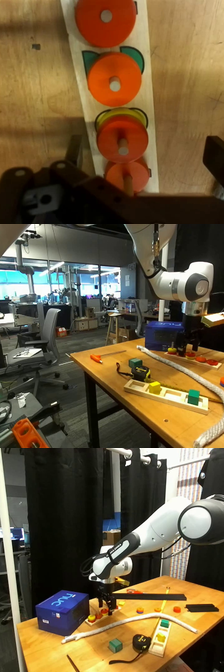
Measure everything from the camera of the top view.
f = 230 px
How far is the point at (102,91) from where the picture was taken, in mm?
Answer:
About 152 mm from the camera.
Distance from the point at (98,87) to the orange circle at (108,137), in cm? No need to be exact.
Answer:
About 3 cm apart.
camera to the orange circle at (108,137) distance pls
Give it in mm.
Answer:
Looks like 156 mm.
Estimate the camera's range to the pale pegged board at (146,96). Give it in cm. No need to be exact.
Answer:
18 cm from the camera.
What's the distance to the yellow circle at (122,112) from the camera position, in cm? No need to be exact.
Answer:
It's roughly 16 cm from the lens.
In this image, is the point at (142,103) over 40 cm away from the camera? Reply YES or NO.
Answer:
NO
